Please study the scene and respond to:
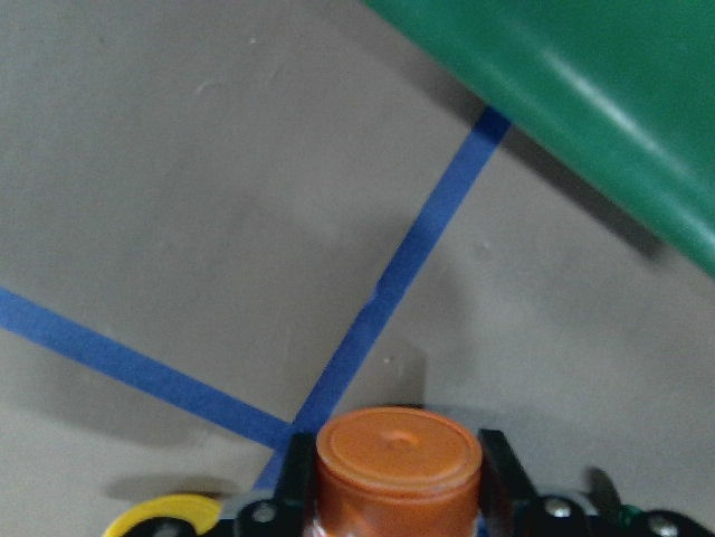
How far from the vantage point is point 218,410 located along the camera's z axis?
16.1 cm

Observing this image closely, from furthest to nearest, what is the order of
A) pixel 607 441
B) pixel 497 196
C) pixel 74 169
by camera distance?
pixel 607 441 > pixel 497 196 > pixel 74 169

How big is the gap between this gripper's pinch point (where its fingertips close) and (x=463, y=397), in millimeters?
34

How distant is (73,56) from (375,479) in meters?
0.132

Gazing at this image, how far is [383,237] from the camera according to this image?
161mm

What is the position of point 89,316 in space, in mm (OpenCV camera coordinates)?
(-77, 14, 147)

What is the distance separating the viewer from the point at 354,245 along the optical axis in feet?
0.525

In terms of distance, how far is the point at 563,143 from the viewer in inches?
3.91

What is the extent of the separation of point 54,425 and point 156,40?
4.43 inches

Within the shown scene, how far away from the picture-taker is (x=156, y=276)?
14.9cm

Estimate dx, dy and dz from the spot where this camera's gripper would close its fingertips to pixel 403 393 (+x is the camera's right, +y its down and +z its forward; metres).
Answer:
(0.002, -0.016, 0.015)

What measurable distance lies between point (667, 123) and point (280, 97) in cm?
9.6

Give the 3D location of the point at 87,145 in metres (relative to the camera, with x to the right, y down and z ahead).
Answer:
(-0.074, -0.033, 0.138)

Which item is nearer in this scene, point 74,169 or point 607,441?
point 74,169

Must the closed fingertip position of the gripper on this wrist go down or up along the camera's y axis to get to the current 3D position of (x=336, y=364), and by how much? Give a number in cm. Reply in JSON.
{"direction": "up", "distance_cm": 2.7}

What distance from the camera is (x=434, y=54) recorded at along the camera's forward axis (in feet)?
0.304

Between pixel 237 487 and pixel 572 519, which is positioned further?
pixel 237 487

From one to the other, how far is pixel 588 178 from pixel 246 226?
0.304ft

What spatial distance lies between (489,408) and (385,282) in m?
0.063

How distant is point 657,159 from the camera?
3.89 inches

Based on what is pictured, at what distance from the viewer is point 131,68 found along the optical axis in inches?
5.40

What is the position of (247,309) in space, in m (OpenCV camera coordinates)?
(-0.035, 0.013, 0.157)

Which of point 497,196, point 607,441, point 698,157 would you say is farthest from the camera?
point 607,441

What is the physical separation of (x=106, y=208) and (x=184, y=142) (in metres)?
0.028

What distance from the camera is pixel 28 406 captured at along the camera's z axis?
0.483 ft

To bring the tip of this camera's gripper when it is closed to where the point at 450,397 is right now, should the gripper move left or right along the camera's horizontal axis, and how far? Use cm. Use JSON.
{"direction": "right", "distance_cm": 1.9}

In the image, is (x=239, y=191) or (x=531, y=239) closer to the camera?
(x=239, y=191)
